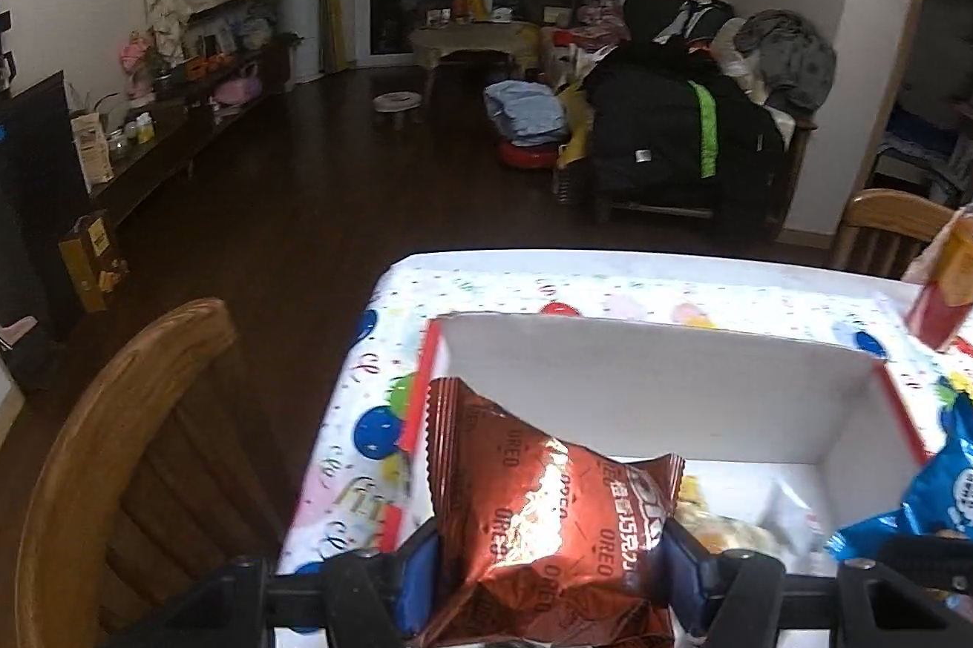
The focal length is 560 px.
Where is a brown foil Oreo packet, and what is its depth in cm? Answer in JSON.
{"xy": [549, 529], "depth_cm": 12.3}
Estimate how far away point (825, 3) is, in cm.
155.8
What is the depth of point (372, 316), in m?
0.448
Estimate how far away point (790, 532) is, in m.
0.284
